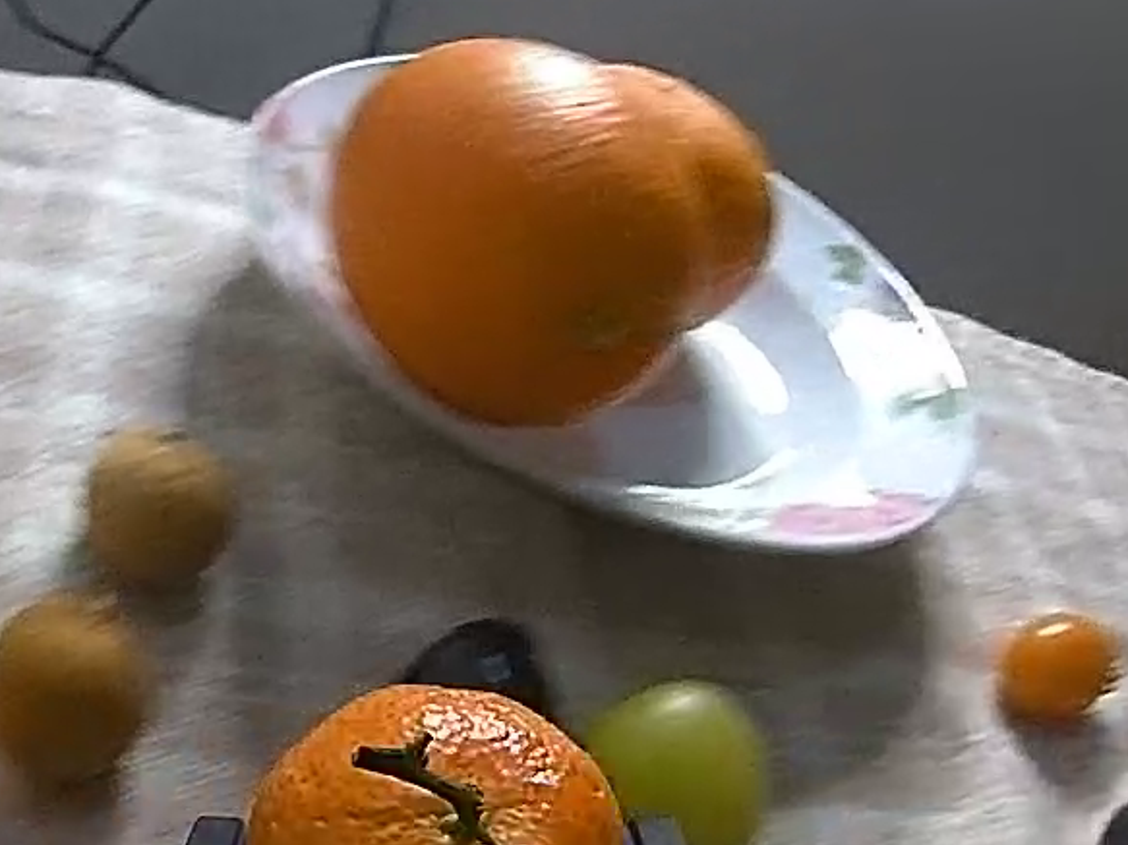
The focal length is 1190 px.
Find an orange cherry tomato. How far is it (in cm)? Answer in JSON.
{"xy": [1057, 660], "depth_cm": 23.8}
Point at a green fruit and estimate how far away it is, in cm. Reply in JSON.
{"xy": [680, 747], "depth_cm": 17.2}
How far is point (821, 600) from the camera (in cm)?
25.0
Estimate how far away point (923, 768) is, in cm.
22.4
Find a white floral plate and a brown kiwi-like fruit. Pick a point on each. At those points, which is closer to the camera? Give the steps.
White floral plate: pixel (821, 416), depth ≈ 27.4 cm
Brown kiwi-like fruit: pixel (68, 677), depth ≈ 15.6 cm
Comparison: 15.6 < 27.4
Answer: brown kiwi-like fruit
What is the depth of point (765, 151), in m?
0.630
